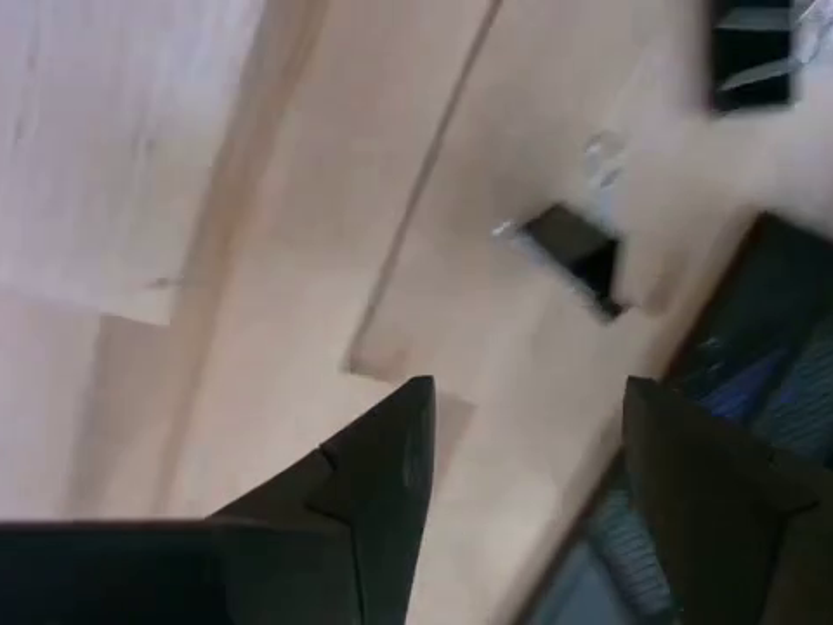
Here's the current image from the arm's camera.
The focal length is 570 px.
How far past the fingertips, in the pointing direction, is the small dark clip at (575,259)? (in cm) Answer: 2.6 cm
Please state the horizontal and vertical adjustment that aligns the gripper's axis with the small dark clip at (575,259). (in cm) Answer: right by 0.9 cm / up by 2.2 cm
